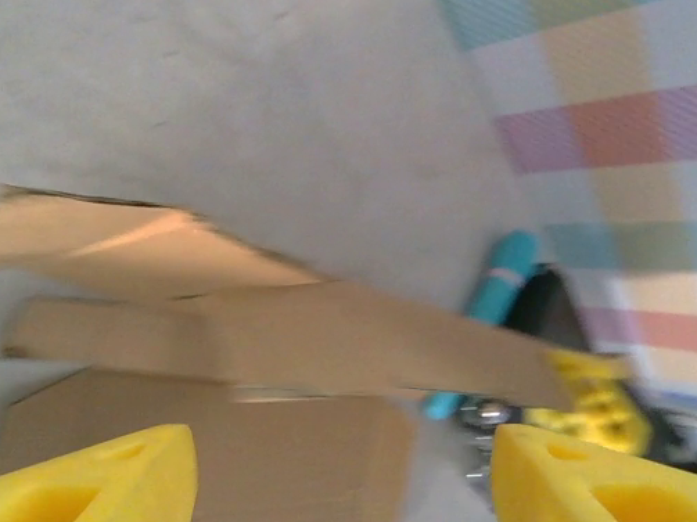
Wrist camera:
Is point (7, 319) out past 21 in from the camera? Return a boolean.
false

Is point (180, 22) out past 20 in from the camera? Return a boolean.
false

Is point (597, 190) out past 40 in from the camera? Return a boolean.
false

Is point (668, 237) out past 60 in from the camera? Return a boolean.
false

